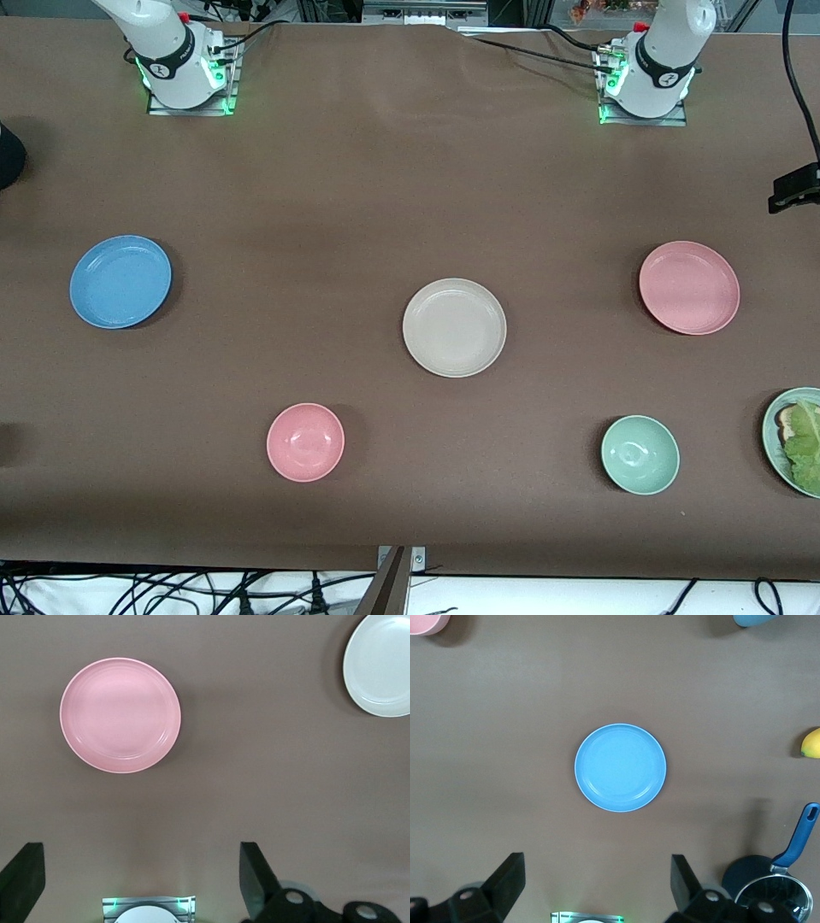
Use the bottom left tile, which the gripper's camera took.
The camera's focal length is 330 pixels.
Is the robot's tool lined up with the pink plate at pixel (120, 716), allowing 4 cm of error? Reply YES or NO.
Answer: NO
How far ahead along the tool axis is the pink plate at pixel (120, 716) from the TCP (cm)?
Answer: 41.0 cm from the fingertips.
